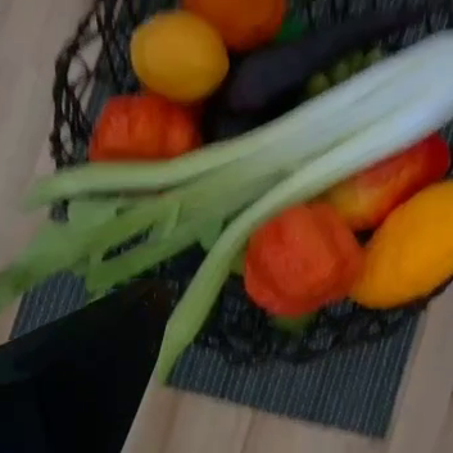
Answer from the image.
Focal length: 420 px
If a laser pointer held at the leek put its dot on the lemon, in which direction across the image was it shining, right or left?
Answer:
left
In this frame rotated by 180 degrees, is the lemon to the left or right of the yellow pepper near [425, 241]?
Answer:
right
Suppose a pointer is wrongly resting on the leek instead of the yellow pepper near [425, 241]. To fix it, should it slide right or left in the picture?
Answer:
right
If you crop this photo a little at a time from the top edge, which of the yellow pepper near [425, 241] or the lemon gets cut off first?
Answer:
the lemon
